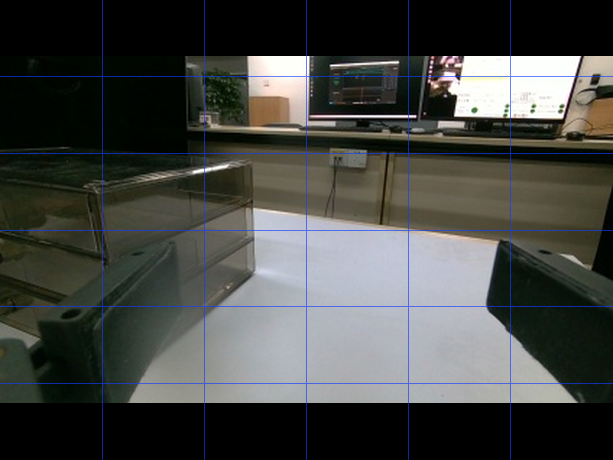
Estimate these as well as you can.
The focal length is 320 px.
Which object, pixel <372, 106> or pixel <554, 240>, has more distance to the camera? Pixel <372, 106> is the more distant one.
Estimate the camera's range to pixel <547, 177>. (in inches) 37.9 inches.
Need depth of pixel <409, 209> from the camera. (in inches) 44.9 inches, roughly.
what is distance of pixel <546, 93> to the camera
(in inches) It's about 43.4 inches away.
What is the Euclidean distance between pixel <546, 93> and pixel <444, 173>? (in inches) Around 18.7 inches, point to point.
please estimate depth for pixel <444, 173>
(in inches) Pixel <444, 173> sits about 42.0 inches away.
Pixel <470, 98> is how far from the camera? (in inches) The depth is 46.6 inches.
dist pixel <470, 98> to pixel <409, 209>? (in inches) About 19.4 inches, straight-line.
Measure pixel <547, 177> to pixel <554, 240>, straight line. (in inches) About 8.1 inches, straight-line.
